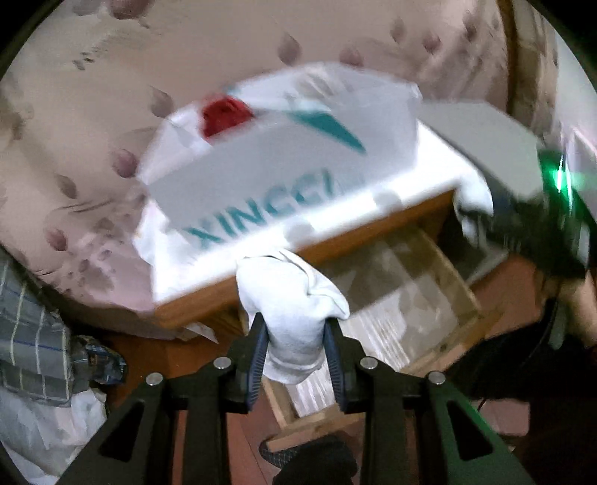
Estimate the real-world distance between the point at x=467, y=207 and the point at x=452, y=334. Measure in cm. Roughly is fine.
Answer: 25
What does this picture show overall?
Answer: A gripper holds a bundled piece of white fabric in front of a small wooden table, with floral fabric behind it and a second gripper at the right.
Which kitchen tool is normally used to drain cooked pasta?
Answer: A colander
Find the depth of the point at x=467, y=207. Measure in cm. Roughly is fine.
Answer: 20
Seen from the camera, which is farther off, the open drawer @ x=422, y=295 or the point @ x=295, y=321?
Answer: open drawer
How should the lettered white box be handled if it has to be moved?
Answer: Keep it upright and support it from both sides so the things inside don't spill out.
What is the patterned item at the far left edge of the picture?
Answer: Plaid fabric
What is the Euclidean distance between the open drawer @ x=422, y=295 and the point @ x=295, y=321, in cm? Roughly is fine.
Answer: 37
